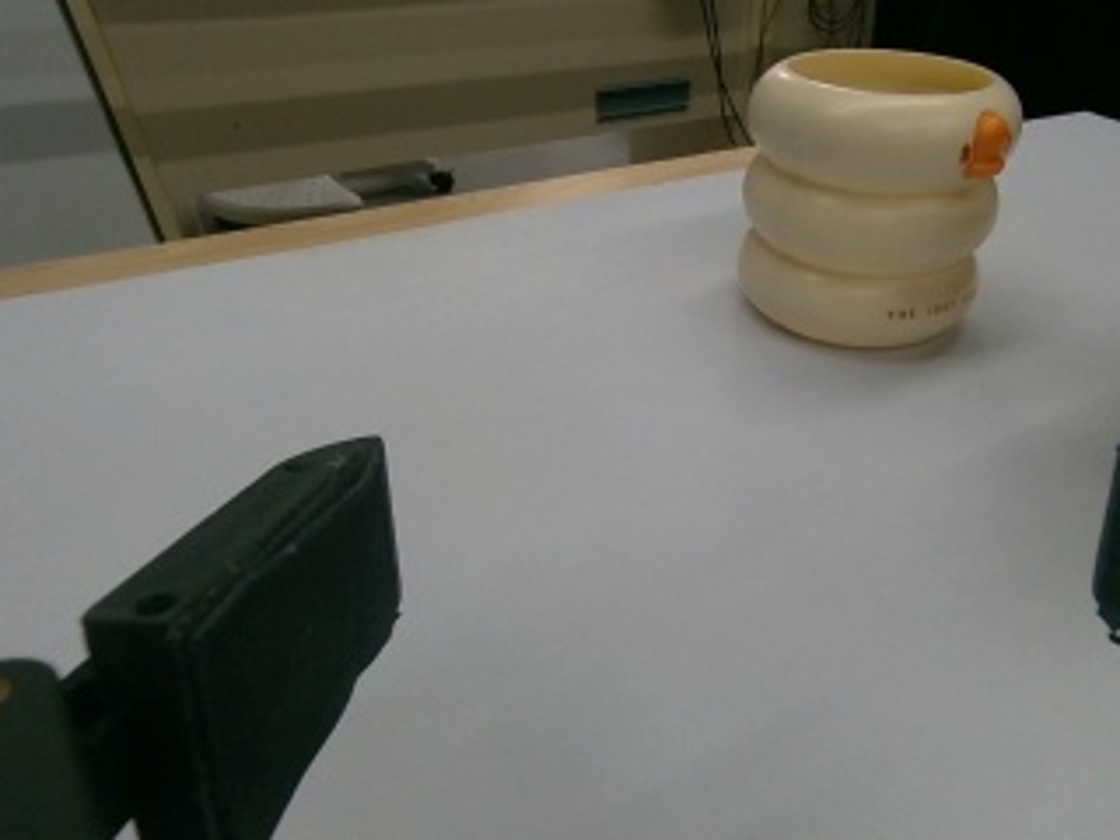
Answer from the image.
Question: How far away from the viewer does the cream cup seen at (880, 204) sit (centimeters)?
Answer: About 27.6 cm.

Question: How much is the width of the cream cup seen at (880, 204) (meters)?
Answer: About 0.096 m.

